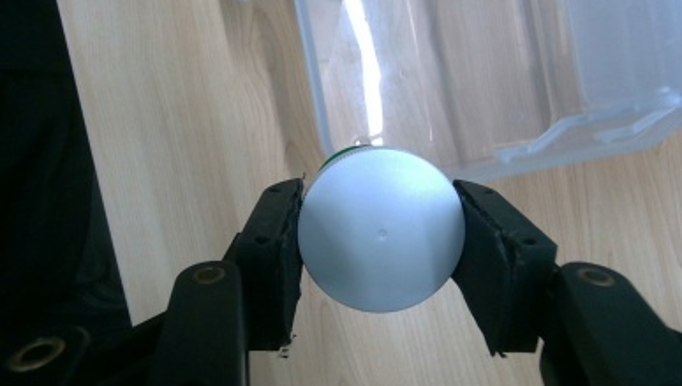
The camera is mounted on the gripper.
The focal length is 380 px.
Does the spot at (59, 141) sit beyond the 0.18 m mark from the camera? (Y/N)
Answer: Y
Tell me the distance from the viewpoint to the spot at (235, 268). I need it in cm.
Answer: Roughly 7.1 cm
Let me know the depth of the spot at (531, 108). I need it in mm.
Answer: Roughly 289 mm
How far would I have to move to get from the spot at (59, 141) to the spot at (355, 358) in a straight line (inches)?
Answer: Roughly 11.5 in
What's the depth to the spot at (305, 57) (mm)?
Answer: Roughly 272 mm
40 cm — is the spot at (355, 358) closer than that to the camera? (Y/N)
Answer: Y
